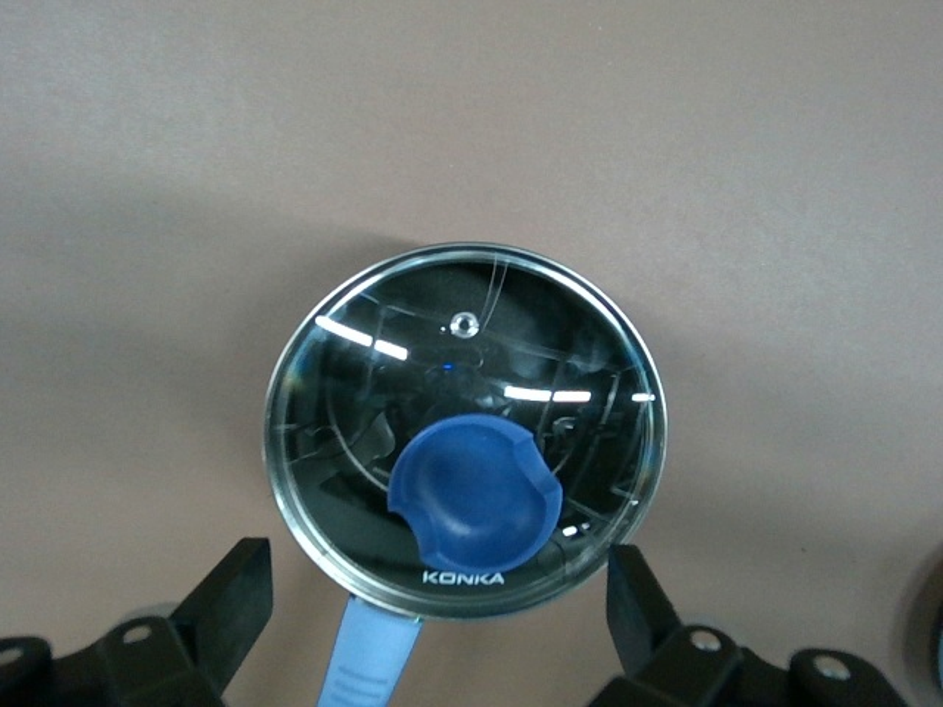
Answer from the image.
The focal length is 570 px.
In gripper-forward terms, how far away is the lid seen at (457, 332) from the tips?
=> 0.11 m
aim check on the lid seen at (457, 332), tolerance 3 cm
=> No
